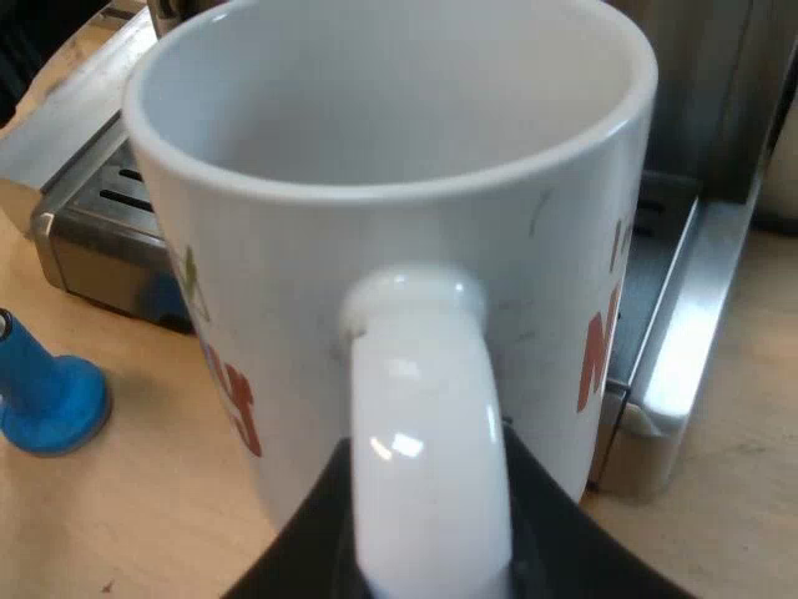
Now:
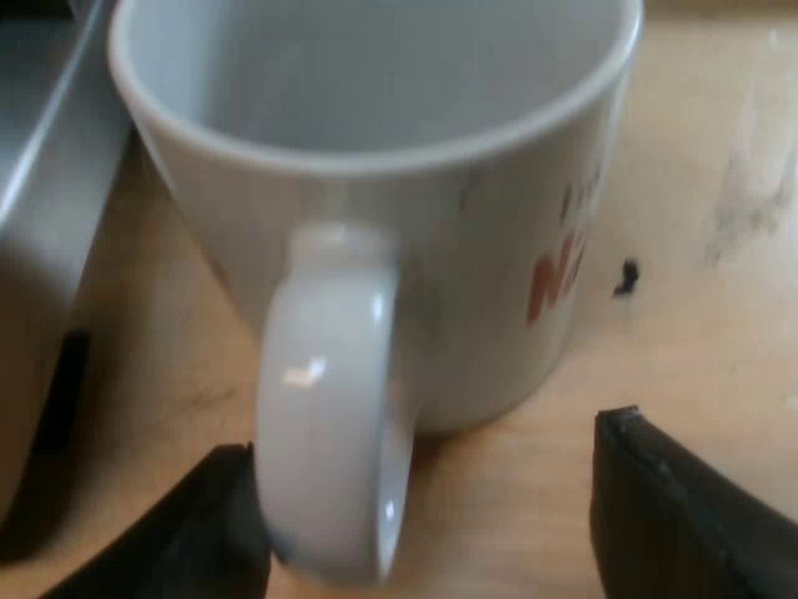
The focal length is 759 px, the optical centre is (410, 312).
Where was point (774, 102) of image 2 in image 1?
out of view
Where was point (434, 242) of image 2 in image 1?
moved
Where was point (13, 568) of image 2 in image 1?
[642, 501]
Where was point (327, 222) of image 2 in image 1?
moved
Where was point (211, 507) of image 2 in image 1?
on the gripper
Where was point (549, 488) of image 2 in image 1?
out of view
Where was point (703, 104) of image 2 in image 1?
out of view
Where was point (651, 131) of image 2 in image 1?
out of view
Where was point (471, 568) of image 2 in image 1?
out of view
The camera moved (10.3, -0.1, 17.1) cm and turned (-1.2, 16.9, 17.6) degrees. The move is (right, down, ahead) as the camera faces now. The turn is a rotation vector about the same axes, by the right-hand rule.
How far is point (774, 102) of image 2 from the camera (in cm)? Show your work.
Match in image 1: out of view, so can't triangulate
Depth ≈ 23.4 cm
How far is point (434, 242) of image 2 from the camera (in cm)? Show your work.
Match in image 1: it moved, so can't triangulate
Depth ≈ 11.2 cm
